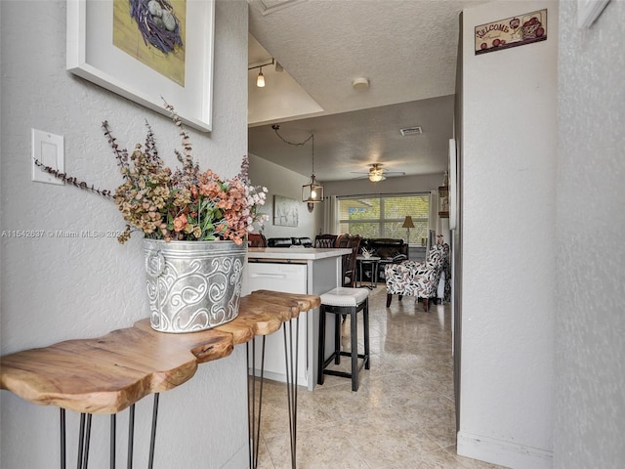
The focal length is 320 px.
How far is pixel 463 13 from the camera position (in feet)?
5.39

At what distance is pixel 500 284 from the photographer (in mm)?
1573

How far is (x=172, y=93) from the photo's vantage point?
1.06 m

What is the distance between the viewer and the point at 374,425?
1.87 meters

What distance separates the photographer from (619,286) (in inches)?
14.9

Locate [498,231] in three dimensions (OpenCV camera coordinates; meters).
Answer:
(0.91, -0.02, 1.58)

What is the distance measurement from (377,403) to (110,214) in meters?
1.96

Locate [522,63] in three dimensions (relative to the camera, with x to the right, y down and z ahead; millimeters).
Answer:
(990, -807, 1524)

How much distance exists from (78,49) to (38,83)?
0.12 metres

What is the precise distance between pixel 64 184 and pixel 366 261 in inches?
264

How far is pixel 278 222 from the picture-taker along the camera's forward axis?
7289 millimetres

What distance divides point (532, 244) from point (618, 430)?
1.33 m

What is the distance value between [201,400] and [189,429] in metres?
0.10

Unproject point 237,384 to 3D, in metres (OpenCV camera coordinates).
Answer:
(-0.32, 0.65, 1.39)

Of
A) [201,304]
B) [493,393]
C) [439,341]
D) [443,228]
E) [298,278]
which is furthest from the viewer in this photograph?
[443,228]

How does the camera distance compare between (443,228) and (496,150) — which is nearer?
(496,150)

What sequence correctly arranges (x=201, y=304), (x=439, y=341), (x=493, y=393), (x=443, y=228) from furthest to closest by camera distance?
1. (x=443, y=228)
2. (x=439, y=341)
3. (x=493, y=393)
4. (x=201, y=304)

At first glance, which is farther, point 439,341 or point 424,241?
point 424,241

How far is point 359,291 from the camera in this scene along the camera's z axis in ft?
8.29

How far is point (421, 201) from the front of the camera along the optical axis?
8.66 meters

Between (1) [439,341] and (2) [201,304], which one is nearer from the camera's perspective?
(2) [201,304]

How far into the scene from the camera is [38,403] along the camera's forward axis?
0.50 m

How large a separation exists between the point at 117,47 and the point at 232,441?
1.47 metres
